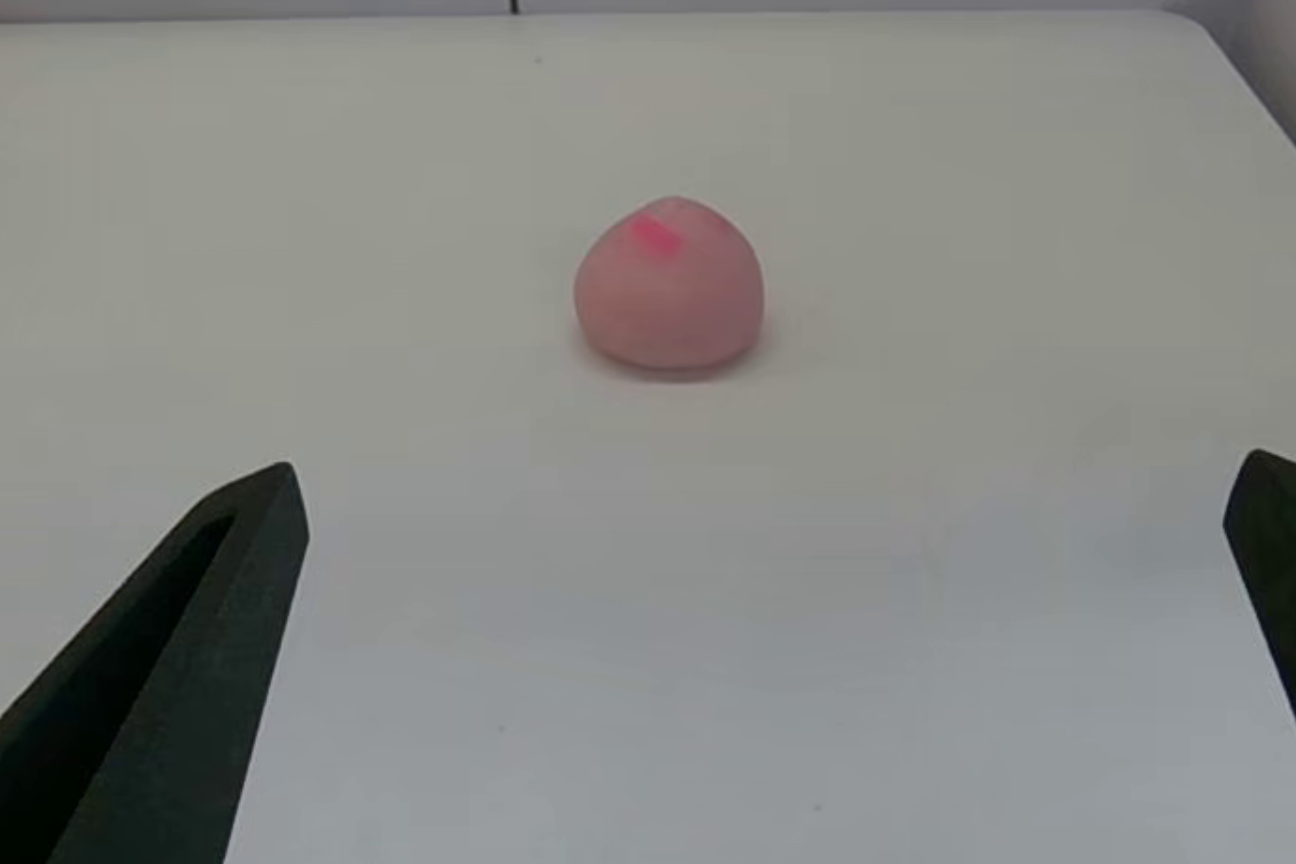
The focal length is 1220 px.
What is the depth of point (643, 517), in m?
0.374
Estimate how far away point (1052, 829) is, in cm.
29.2
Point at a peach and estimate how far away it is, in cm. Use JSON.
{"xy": [667, 286], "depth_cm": 39.5}
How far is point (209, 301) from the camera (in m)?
0.469
